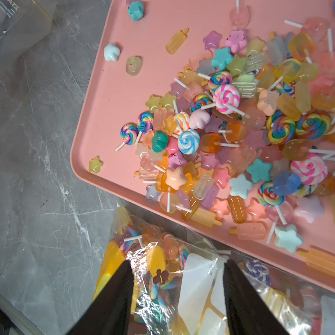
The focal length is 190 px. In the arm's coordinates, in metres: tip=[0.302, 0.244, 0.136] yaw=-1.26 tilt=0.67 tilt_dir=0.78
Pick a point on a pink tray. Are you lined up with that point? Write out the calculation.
Pink tray: at (104, 95)
Spot straight below the gripper: (215, 227)
Offset right in the picture ≈ -0.157 m
Offset up in the picture ≈ 0.164 m
Picture right, in the arm's axes = (cos(yaw), sin(yaw)) = (cos(-1.26), sin(-1.26)) = (0.306, -0.952)
Picture up, in the arm's axes = (-sin(yaw), cos(yaw)) = (0.952, 0.306)
Move = offset right * picture right + offset up * picture up = -0.157 * (0.306, -0.952) + 0.164 * (0.952, 0.306) = (0.108, 0.200) m
Target = tip + move = (0.302, 0.244) + (0.108, 0.200) = (0.410, 0.444) m
Length of the move = sqrt(0.108^2 + 0.200^2) = 0.227 m
Lined up (within 0.02 m)? 0.227 >= 0.02, so no
